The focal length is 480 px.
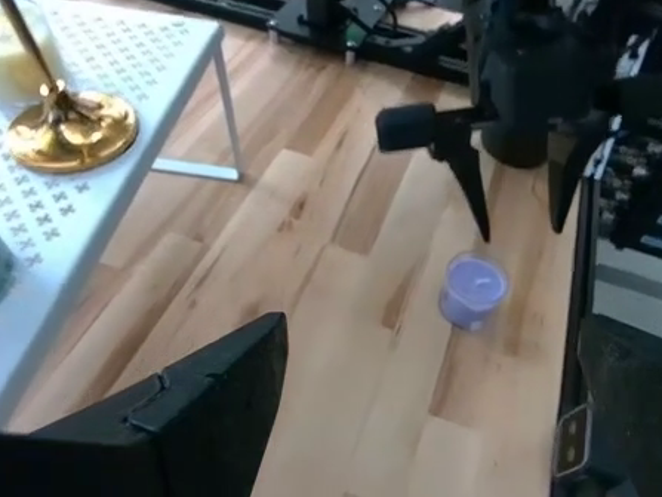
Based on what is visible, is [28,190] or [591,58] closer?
[591,58]

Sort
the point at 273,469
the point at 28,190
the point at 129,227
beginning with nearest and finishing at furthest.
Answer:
the point at 28,190 < the point at 273,469 < the point at 129,227

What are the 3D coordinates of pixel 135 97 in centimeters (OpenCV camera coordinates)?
(-12.1, -9.5, 31.8)

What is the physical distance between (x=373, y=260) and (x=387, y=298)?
0.042 metres

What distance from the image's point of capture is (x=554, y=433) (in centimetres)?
33.8

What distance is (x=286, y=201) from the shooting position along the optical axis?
47.9cm

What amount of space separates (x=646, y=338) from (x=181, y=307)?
0.371 metres

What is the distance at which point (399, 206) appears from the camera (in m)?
0.476

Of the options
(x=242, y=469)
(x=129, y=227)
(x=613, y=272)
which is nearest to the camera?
(x=242, y=469)

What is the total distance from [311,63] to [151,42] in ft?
0.995

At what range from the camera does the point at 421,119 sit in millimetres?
297

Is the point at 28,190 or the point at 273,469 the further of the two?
the point at 273,469

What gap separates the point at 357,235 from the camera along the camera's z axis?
1.488 feet

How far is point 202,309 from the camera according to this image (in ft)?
1.325

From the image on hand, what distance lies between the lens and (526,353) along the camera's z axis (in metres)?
0.378

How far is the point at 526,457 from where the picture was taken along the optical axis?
0.328 m

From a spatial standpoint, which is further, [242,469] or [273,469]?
[273,469]

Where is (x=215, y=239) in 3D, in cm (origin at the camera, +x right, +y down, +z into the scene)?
(-10.2, -0.8, 44.8)

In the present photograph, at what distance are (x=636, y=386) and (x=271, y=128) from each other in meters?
0.508

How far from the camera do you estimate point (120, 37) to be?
1.180 feet

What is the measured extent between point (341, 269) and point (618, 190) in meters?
0.452

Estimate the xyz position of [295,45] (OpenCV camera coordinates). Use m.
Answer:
(-0.046, -0.270, 0.653)

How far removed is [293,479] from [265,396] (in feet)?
0.855
